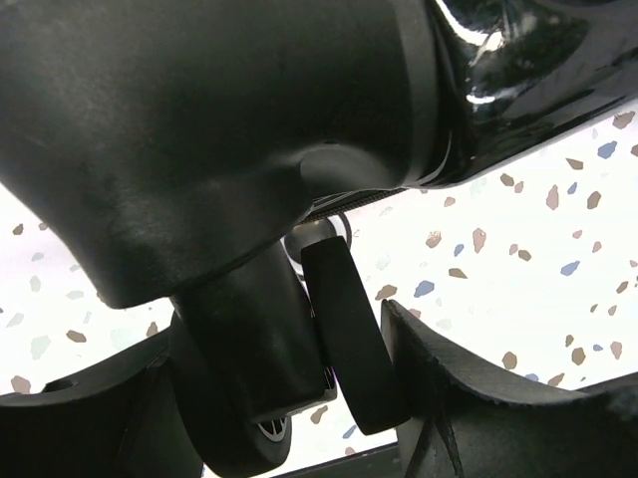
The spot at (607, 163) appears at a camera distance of 320 millimetres.
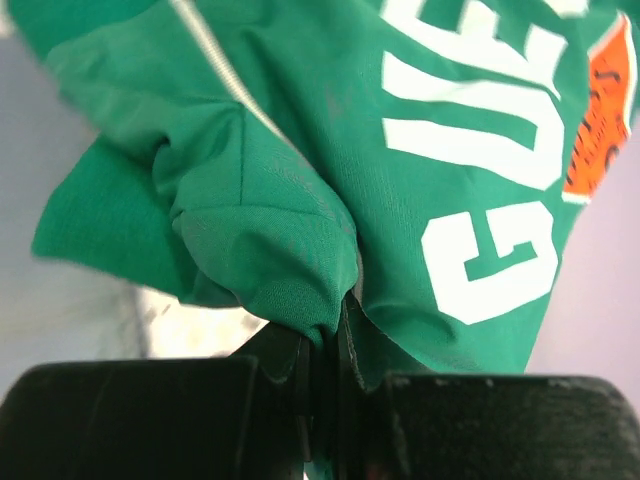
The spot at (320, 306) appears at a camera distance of 96 millimetres.
